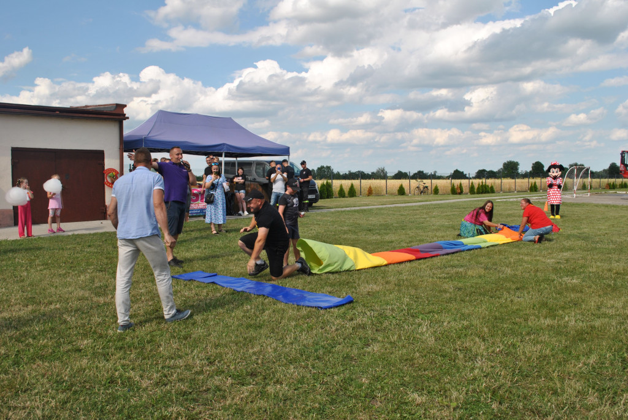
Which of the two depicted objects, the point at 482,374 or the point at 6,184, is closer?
the point at 482,374

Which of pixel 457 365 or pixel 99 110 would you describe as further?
pixel 99 110

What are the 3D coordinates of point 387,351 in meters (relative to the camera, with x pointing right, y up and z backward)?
(0.64, -1.23, -4.05)

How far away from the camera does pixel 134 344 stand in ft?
14.1

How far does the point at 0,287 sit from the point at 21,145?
9.38 metres

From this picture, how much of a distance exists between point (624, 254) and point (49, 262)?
34.4ft

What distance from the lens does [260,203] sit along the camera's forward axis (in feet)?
21.6

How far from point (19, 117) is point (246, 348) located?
13495 mm

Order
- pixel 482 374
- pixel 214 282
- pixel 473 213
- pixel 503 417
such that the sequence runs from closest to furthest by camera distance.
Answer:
pixel 503 417 → pixel 482 374 → pixel 214 282 → pixel 473 213

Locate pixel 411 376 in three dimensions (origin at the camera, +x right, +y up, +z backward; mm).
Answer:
(747, -1278, -3574)

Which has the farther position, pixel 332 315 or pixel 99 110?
pixel 99 110

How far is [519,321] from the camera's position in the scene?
4773 millimetres

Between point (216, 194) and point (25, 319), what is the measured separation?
286 inches

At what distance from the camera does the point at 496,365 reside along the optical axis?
12.3 ft

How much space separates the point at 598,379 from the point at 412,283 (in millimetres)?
3059

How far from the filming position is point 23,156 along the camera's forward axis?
46.2ft

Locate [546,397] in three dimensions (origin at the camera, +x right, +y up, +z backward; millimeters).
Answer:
(1615, -1306, -3234)

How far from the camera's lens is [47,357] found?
13.1 ft

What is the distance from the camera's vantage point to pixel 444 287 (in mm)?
6227

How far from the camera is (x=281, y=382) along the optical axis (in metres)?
3.50

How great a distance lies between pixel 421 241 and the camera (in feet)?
34.7

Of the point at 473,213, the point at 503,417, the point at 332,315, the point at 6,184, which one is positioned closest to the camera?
the point at 503,417

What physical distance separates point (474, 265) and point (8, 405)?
6598 mm
